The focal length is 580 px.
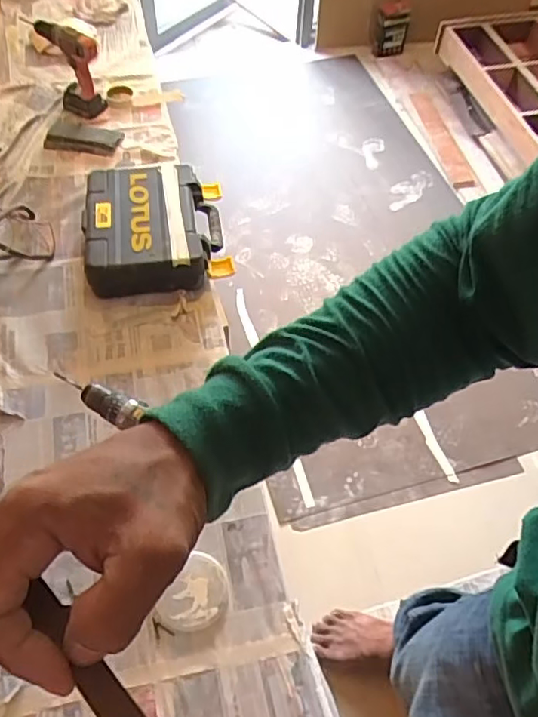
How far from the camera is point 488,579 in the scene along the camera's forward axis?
1219 millimetres

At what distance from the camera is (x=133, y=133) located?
62.39 inches

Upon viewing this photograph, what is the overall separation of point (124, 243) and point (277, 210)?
4.237 feet

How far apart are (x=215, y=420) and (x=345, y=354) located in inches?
3.27

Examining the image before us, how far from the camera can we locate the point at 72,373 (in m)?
1.171

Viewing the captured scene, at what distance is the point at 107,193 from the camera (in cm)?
129.4

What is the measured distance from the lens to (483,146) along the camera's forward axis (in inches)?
94.33

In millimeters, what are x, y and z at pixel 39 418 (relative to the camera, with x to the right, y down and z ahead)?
(-438, 114, 1108)

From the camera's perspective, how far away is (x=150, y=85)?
168.0 cm

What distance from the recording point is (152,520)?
0.244 meters

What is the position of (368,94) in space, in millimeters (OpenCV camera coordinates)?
(439, -1163, 2582)

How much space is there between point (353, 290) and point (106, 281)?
96.0 centimetres

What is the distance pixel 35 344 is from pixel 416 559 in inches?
51.05

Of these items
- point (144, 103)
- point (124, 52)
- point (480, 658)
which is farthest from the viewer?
point (124, 52)

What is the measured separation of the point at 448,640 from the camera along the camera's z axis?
56.8cm

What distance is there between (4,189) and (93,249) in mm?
424

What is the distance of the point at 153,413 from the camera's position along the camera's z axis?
0.293 m

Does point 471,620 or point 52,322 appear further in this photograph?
point 52,322

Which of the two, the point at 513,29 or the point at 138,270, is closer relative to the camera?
the point at 138,270

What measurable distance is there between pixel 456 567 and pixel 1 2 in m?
2.315

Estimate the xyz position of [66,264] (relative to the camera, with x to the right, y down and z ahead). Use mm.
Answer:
(-450, -209, 1290)

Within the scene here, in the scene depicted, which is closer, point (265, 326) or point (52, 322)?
point (52, 322)

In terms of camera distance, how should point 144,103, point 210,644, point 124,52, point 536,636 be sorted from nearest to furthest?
point 536,636 < point 210,644 < point 144,103 < point 124,52
